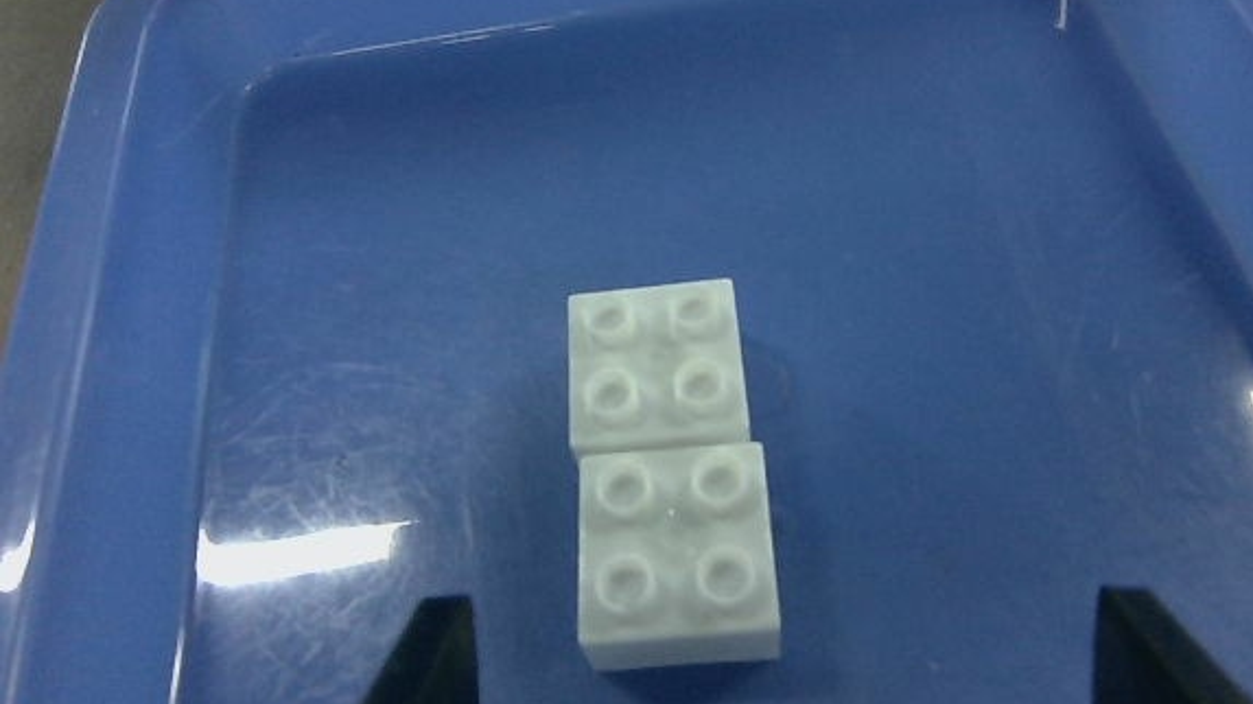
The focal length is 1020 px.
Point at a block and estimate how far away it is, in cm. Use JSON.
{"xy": [678, 576], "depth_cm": 16.5}
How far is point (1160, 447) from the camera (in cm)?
19.3
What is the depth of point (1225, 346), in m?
0.20
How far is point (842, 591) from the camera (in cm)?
18.2
